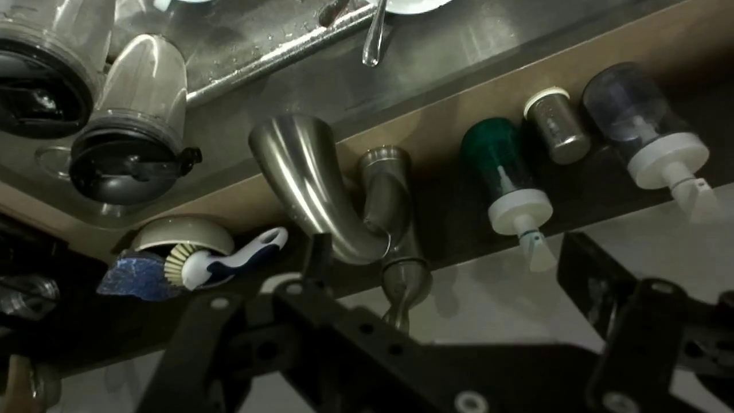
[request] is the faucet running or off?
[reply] it looks off
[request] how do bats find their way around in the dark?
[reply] many bats make high-pitched calls and listen for the echoes.
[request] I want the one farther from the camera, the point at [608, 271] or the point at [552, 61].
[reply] The point at [552, 61].
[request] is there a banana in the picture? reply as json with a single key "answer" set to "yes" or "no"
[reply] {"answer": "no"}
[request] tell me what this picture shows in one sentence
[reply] a robot gripper over a kitchen sink area, with a metal faucet, pump bottles, a scrub brush and some clear cups with black lids.
